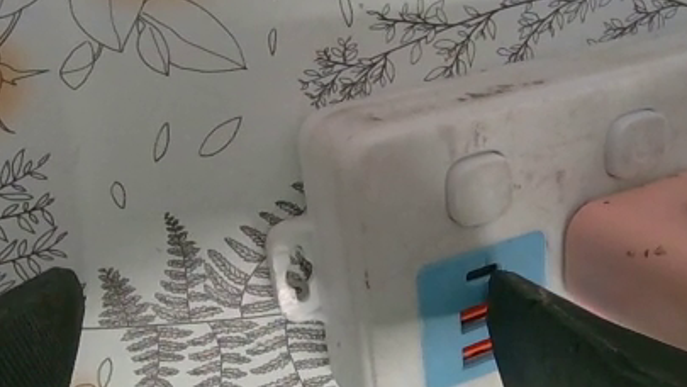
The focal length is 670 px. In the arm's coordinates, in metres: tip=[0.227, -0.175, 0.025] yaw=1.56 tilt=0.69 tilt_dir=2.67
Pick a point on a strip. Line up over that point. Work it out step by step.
Strip: pixel (418, 248)
Where the gripper would land: (256, 255)
Offset right in the picture ≈ 0.027 m
Offset up in the picture ≈ 0.009 m
Picture right, in the arm's axes = (cos(yaw), sin(yaw)) = (cos(1.56), sin(1.56)) = (0.011, 1.000)
Picture up, in the arm's axes = (-sin(yaw), cos(yaw)) = (-1.000, 0.011)
Move = offset right * picture right + offset up * picture up = 0.027 * (0.011, 1.000) + 0.009 * (-1.000, 0.011) = (-0.009, 0.027) m
Target = tip + move = (0.227, -0.175) + (-0.009, 0.027) = (0.218, -0.148) m
Length of the move = sqrt((-0.009)^2 + 0.027^2) = 0.028 m
Lined up before moving (within 0.02 m)? 0.028 >= 0.02, so no
